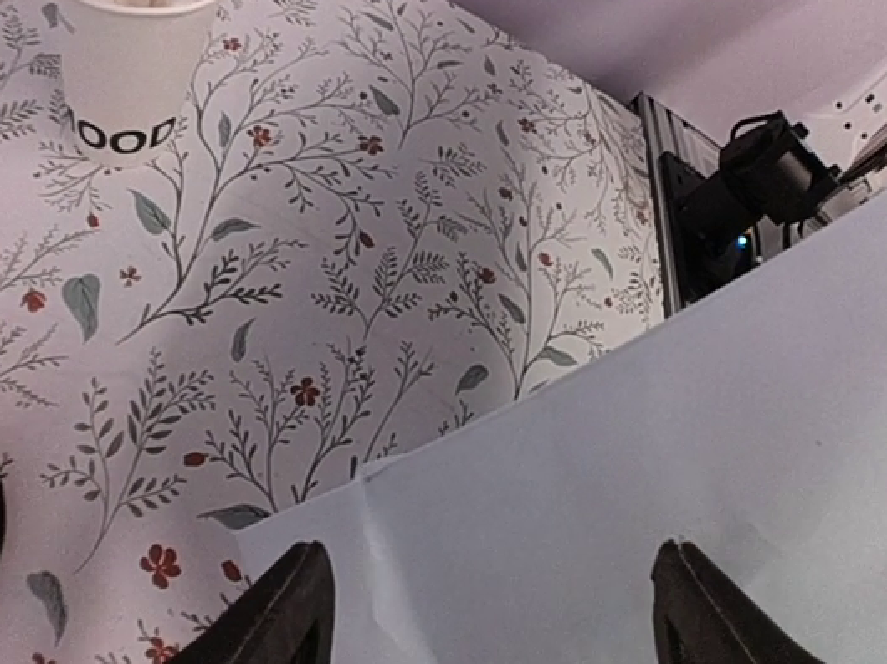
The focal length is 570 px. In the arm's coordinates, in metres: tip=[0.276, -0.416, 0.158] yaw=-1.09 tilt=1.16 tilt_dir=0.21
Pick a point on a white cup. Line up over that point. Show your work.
White cup: pixel (131, 59)
Spot straight below the gripper: (301, 605)
Gap right in the image ≈ -0.136 m
Gap up in the image ≈ 0.181 m
Image right, in the arm's axes = (cos(yaw), sin(yaw)) = (cos(-1.09), sin(-1.09)) = (0.462, -0.887)
Image up, in the arm's axes = (-sin(yaw), cos(yaw)) = (0.887, 0.462)
Move = gap right · image right + gap up · image up = -0.136 · (0.462, -0.887) + 0.181 · (0.887, 0.462) = (0.098, 0.204) m
Target = tip + move = (0.276, -0.416) + (0.098, 0.204) = (0.374, -0.212) m
Length of the move = √(0.098² + 0.204²) = 0.226 m
Already lined up (within 0.02 m)? 0.226 ≥ 0.02, so no
